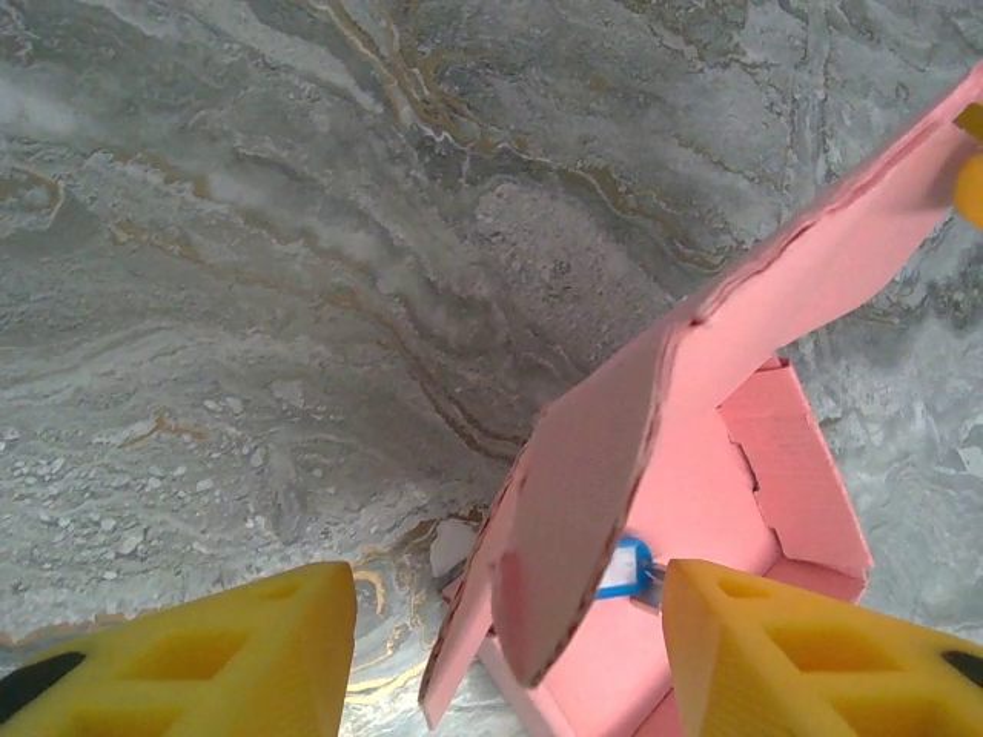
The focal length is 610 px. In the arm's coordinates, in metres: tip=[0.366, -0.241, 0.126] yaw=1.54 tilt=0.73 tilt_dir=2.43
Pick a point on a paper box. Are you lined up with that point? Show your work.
Paper box: pixel (687, 449)
Going straight down, the gripper lands at: (336, 514)
Error right in the picture ≈ 0.150 m
Error up in the picture ≈ 0.017 m
Picture right, in the arm's axes = (cos(yaw), sin(yaw)) = (cos(1.54), sin(1.54)) = (0.031, 1.000)
Picture up, in the arm's axes = (-sin(yaw), cos(yaw)) = (-1.000, 0.031)
Move = error right · picture right + error up · picture up = 0.150 · (0.031, 1.000) + 0.017 · (-1.000, 0.031) = (-0.012, 0.151) m
Target = tip + move = (0.366, -0.241) + (-0.012, 0.151) = (0.354, -0.090) m
Length of the move = √((-0.012)² + 0.151²) = 0.151 m
Lined up (within 0.02 m)? 0.151 ≥ 0.02, so no
